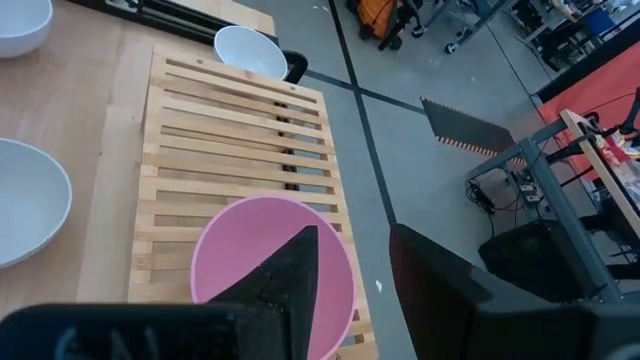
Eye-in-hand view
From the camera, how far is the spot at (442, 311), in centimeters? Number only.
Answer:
7
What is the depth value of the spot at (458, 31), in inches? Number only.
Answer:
166
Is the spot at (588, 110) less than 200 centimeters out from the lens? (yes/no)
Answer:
no
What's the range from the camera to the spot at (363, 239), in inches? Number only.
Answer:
70
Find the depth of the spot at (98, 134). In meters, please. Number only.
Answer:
0.48
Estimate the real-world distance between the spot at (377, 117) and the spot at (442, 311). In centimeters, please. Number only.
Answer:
243
